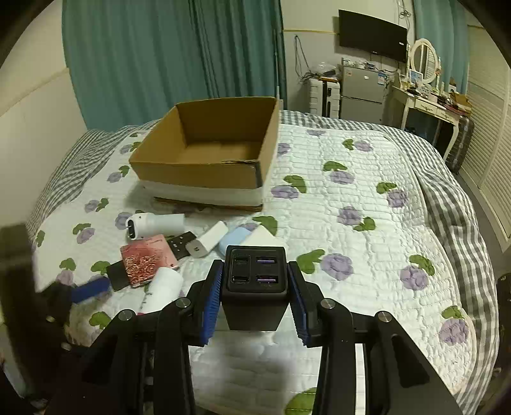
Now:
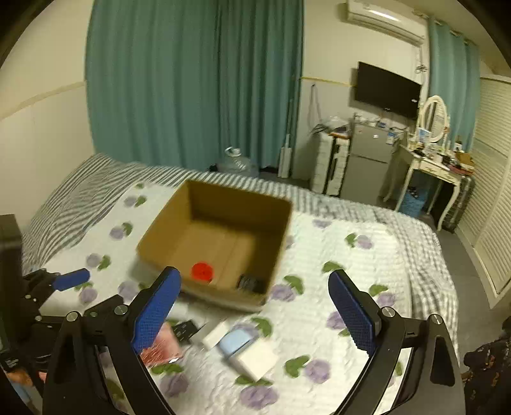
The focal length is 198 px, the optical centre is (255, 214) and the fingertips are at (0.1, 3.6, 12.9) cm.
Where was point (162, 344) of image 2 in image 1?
[156, 255]
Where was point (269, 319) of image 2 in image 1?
[273, 217]
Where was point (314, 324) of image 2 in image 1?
[324, 220]
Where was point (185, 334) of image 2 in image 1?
[182, 244]
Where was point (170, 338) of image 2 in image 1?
[166, 249]
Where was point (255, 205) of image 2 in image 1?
[243, 111]
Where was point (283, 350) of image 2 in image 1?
[293, 245]
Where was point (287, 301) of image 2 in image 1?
[290, 199]
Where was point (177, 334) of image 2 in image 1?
[173, 246]
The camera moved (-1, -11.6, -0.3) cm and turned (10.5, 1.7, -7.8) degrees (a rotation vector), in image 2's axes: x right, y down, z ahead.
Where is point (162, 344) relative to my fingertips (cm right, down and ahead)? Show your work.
In image 1: (156, 255)
Lens distortion: too large to triangulate
Estimated depth ≈ 22.0 cm
Right of the camera ≈ -13.7 cm
Down from the camera ≈ 19.2 cm
Offset = (right, down, depth) - fingertips = (-13.7, 19.2, 22.0) - (0.1, 3.6, 12.9) = (-13.8, 15.6, 9.1) cm
If I closed now, would that point be between the fingertips? no
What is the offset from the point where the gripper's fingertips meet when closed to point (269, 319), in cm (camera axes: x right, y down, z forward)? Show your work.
In image 1: (273, 217)
Lens distortion: too large to triangulate
Estimated depth ≈ 30.2 cm
Right of the camera ≈ 2.4 cm
Down from the camera ≈ 17.9 cm
Offset = (right, down, depth) - fingertips = (2.4, 17.9, 30.2) - (0.1, 3.6, 12.9) = (2.3, 14.3, 17.3) cm
If I closed now, would that point be between the fingertips? no
